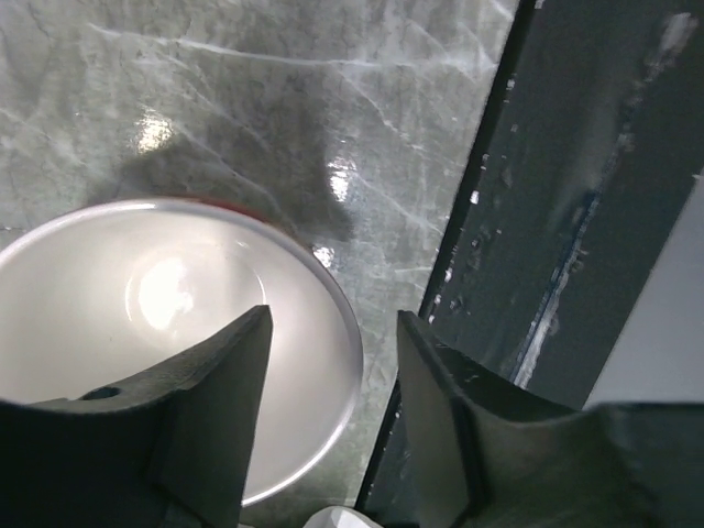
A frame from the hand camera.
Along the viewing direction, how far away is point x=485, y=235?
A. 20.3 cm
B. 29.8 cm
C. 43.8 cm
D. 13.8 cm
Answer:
A
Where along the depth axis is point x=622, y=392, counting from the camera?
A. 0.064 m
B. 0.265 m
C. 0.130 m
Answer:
B
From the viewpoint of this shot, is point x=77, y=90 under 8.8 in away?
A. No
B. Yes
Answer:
B
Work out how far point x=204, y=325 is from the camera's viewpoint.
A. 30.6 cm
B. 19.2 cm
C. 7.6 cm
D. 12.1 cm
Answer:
B
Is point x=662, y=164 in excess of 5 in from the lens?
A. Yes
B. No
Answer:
A
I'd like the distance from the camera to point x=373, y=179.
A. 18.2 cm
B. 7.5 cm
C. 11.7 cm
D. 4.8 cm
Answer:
A
